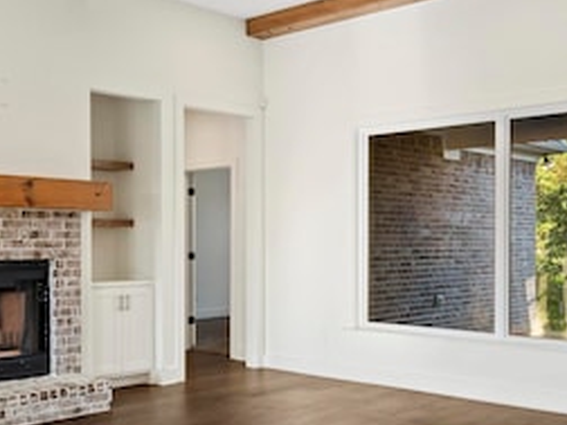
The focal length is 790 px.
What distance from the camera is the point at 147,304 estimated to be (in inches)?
267

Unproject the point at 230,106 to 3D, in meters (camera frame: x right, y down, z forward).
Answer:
(-0.51, -0.99, 7.51)

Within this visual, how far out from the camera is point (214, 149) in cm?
859

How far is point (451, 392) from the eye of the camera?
6299mm

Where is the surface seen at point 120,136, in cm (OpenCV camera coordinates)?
(-151, -69, 727)

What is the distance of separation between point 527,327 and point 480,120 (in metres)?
1.67

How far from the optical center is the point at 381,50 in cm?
695

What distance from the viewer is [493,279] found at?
6216mm

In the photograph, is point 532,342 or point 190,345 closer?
point 532,342

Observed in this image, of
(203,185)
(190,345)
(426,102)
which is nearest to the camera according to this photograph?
(426,102)

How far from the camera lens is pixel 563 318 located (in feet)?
19.2

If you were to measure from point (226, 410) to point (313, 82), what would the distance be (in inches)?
128

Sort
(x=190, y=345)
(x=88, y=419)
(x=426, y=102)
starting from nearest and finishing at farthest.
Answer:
(x=88, y=419) → (x=426, y=102) → (x=190, y=345)

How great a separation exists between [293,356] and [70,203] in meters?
2.73

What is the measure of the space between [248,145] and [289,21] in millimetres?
1261

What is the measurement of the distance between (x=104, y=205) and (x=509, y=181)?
125 inches

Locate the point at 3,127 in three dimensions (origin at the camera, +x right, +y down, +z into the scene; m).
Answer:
(-2.08, -0.63, 5.85)

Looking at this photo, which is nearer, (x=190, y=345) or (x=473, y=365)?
(x=473, y=365)

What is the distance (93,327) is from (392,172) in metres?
2.91

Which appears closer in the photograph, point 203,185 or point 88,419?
point 88,419

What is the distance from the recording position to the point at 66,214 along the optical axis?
6.10 m

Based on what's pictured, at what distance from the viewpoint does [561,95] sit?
230 inches

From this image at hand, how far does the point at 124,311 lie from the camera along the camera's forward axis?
6.61m
